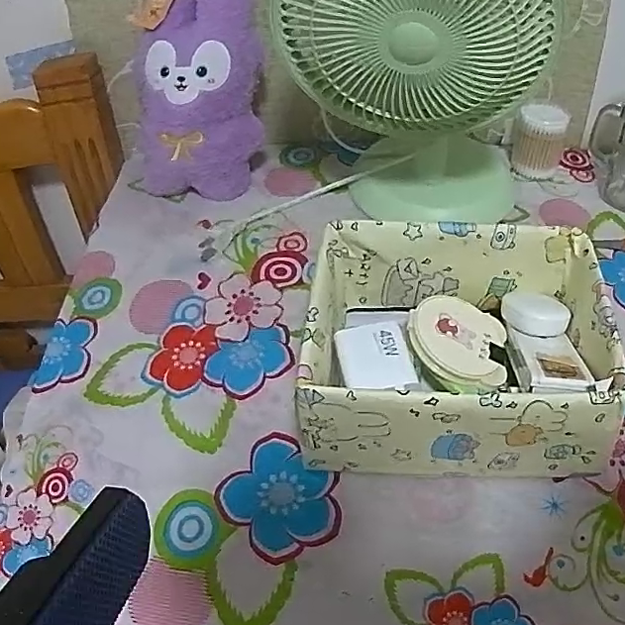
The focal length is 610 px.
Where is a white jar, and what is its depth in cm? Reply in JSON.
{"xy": [536, 315], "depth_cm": 43.3}
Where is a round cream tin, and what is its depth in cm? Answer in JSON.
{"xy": [458, 342], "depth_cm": 42.9}
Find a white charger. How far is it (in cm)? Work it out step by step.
Location: (374, 356)
Edges: (337, 363), (408, 347)
Size in pixels = √((408 - 337)² + (363 - 347)²) = 73 px
Physical size ≈ 4.7 cm
Distance = focal length · physical size / size in pixels = 610 · 4.7 / 73 = 39.3 cm
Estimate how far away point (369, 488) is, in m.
0.400
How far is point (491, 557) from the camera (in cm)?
36.9
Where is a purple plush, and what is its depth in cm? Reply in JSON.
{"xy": [198, 92], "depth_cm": 53.7}
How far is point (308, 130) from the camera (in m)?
0.679
